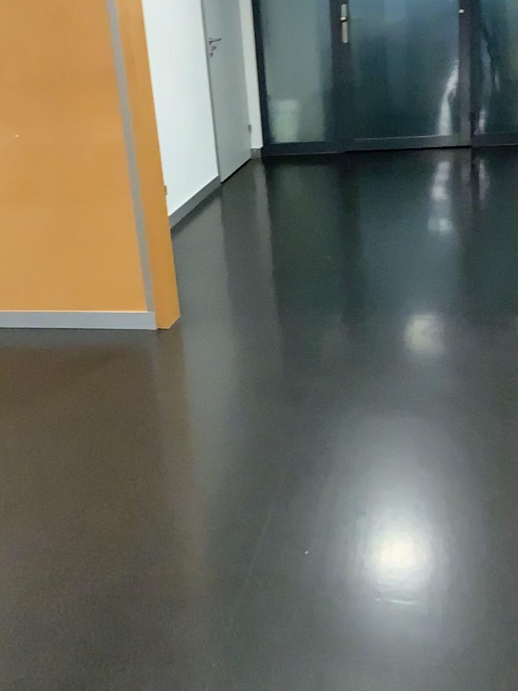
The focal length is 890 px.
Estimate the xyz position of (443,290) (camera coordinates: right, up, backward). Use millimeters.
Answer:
(831, 250, -4021)

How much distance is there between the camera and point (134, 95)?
3.54m

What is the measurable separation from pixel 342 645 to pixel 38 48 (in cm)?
259

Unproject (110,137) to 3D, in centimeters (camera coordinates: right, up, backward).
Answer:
(-61, 84, -356)

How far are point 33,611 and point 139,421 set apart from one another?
3.18ft

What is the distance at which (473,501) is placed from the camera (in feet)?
8.12

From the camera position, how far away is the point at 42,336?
389 cm

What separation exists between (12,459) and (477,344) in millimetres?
1758

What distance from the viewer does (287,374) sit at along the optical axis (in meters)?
3.34

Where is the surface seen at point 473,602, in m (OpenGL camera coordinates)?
(0.49, -0.58, -2.10)

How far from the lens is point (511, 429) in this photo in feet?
9.27

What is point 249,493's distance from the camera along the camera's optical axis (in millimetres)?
2616

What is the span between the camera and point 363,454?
276 cm

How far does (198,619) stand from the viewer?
213 centimetres

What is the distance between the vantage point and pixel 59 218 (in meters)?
3.78
